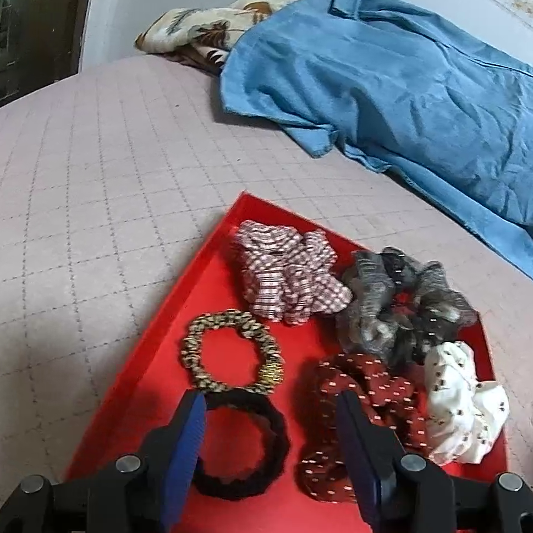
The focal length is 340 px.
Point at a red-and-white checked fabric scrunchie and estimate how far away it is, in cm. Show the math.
Pixel: (286, 272)
Edge pixels: (274, 225), (306, 322)
Apparent size = √((306 - 274)² + (322 - 225)²) = 102 px
Actual size ≈ 6.9 cm
Depth = focal length · actual size / apparent size = 340 · 6.9 / 102 = 23.0 cm
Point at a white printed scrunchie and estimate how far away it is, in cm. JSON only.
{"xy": [456, 399], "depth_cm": 16.8}
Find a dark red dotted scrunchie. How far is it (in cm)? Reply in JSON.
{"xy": [330, 382], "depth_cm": 17.7}
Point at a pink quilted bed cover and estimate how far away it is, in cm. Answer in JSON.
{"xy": [27, 217], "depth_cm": 21.1}
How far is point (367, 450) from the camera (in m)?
0.08
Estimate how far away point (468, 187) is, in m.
0.49
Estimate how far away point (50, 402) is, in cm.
14.1
